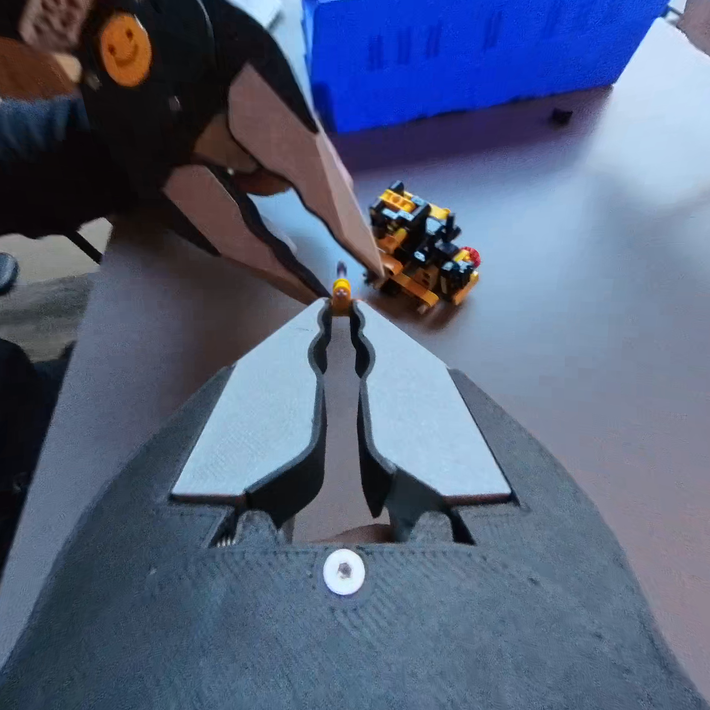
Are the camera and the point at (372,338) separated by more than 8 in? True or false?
false

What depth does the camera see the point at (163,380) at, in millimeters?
about 227 mm

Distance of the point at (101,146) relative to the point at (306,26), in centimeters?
about 24.0 cm

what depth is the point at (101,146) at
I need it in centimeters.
about 25.0 cm

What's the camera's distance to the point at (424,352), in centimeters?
about 10.4 cm

